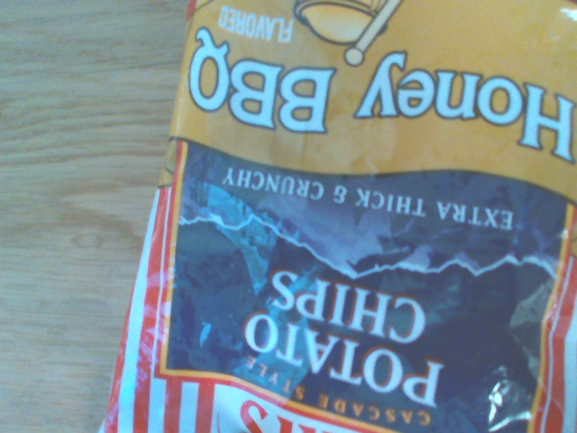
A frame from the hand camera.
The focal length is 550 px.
Kindly provide the distance between the point at [297, 152] and the chip bag at [361, 270].
That's roughly 3.1 cm.

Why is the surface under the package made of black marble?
It isn't black marble; the surface is light brown with a wood grain.

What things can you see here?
a bag of potato chips, a wooden surface

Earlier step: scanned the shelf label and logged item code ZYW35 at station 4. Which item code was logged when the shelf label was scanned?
ZYW35

How much distance separates the camera from the chip bag at [361, 270]?
Somewhere near 12.4 cm.

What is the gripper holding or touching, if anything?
nothing

